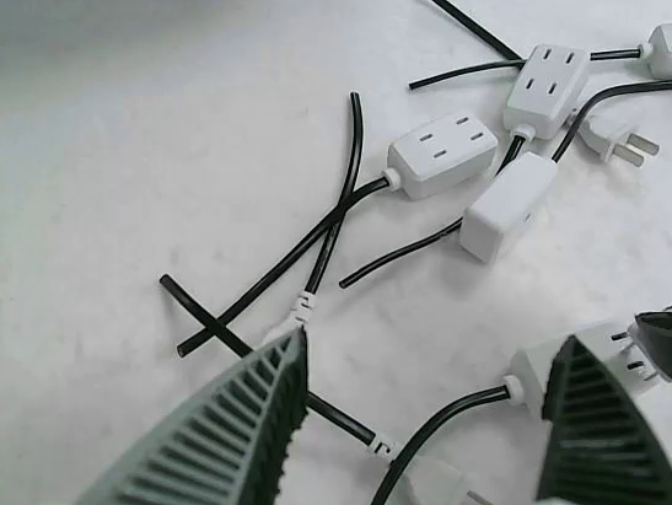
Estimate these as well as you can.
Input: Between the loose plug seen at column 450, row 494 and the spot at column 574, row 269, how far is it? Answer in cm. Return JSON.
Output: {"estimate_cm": 10.2}
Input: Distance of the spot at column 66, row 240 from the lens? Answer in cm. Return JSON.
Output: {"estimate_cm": 24.1}
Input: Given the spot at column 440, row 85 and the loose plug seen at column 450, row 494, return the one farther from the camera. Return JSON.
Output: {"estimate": "spot at column 440, row 85"}
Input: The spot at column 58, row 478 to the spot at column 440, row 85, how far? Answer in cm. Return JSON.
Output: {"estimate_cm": 24.1}
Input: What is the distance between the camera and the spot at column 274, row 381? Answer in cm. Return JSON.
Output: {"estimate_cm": 11.0}
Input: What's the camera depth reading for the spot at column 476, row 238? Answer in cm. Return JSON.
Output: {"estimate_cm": 22.8}
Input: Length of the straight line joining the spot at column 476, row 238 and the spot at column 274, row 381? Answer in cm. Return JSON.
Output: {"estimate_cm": 14.0}
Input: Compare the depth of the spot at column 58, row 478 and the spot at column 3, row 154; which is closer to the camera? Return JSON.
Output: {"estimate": "spot at column 58, row 478"}
